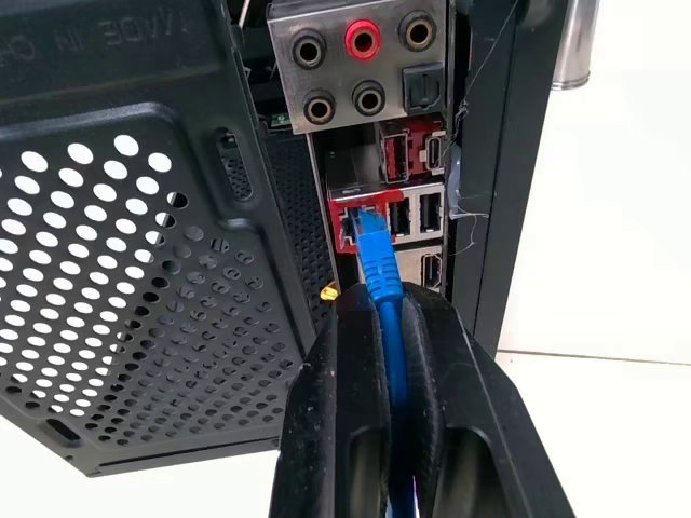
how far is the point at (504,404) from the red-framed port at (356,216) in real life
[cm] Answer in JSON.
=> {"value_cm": 7}
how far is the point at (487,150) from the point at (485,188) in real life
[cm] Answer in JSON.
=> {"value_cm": 1}
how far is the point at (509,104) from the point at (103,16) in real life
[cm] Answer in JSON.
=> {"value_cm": 9}
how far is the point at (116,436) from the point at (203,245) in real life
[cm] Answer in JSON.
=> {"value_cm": 12}
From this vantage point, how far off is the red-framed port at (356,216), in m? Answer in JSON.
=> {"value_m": 0.12}
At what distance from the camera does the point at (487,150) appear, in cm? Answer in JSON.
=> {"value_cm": 11}
